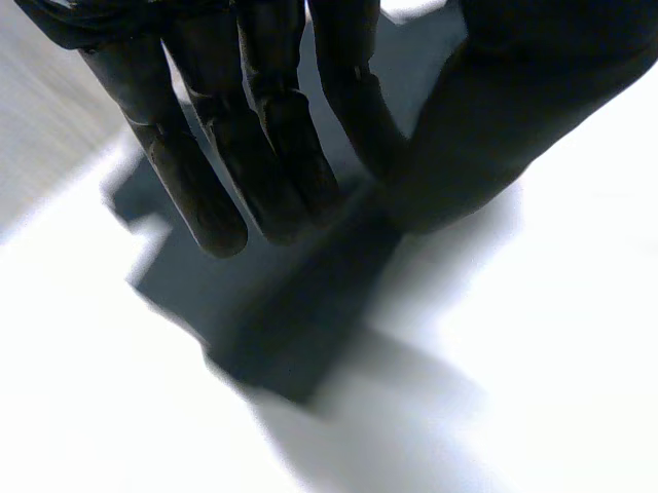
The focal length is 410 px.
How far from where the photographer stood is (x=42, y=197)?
651 millimetres

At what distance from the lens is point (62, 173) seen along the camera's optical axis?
0.667 metres

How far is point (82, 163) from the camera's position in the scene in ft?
2.239

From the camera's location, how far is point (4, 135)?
60.4 centimetres

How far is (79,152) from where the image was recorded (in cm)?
68.0

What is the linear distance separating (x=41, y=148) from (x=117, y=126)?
12.5 centimetres

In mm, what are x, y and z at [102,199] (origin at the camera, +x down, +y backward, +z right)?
(-69, -551, -313)

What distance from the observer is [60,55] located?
0.629 m

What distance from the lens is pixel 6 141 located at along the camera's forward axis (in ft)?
1.995

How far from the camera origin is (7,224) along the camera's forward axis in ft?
2.063

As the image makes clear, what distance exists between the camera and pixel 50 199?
0.628 m

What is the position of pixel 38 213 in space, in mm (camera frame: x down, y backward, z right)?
(-57, -616, -449)

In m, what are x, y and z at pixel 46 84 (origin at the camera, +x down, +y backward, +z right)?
(-0.259, -0.626, -0.444)
